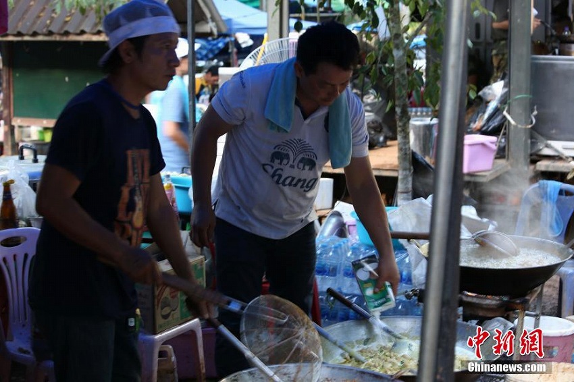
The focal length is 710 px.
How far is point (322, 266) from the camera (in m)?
4.746
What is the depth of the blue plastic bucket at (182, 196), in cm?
526.2
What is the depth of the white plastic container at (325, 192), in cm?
624.6
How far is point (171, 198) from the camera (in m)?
4.512
